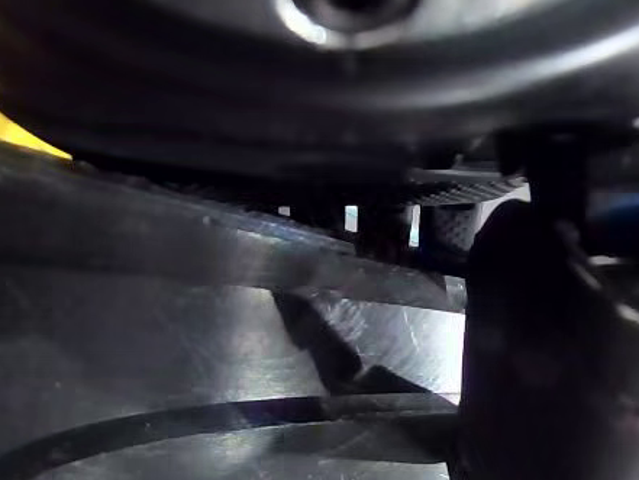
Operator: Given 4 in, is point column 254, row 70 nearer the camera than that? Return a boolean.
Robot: True
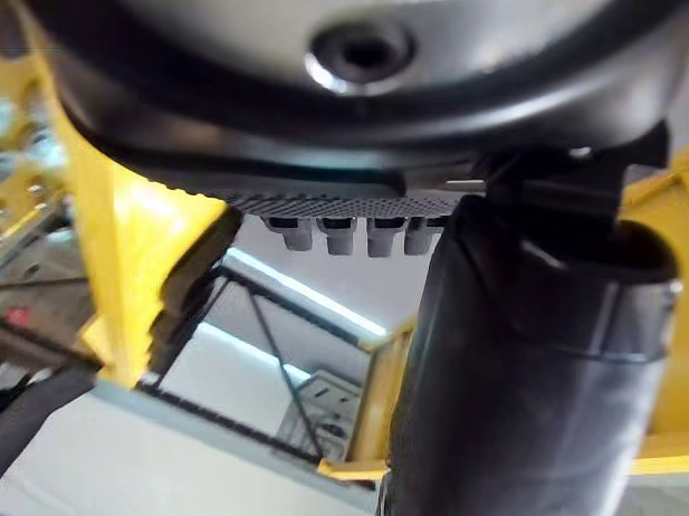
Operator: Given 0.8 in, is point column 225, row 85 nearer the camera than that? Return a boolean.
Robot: False
